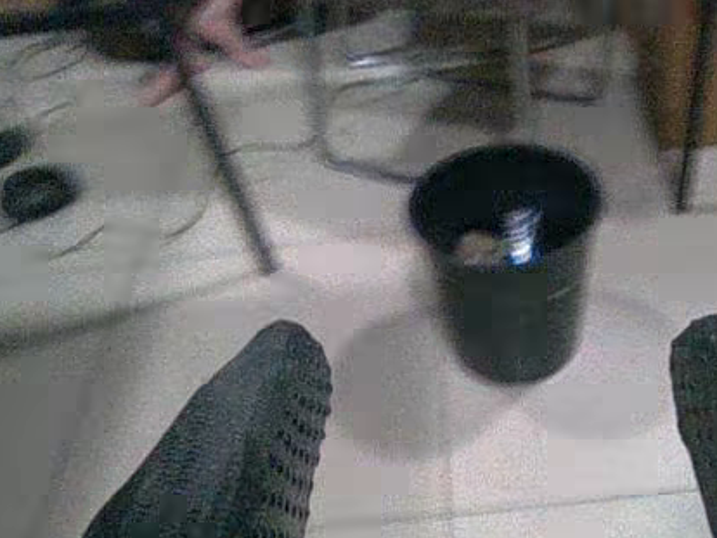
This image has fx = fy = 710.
1. How far is the surface at x=314, y=341 located from the surface at x=539, y=364?
867mm
2. In terms of distance to the camera, which is greater: the surface at x=146, y=478 or the surface at x=314, y=341?
the surface at x=314, y=341
3. How long would a straight line from the surface at x=480, y=377 to the surface at x=553, y=473 be?
174mm
4. Distance, the surface at x=359, y=531 to the surface at x=302, y=512?
826mm
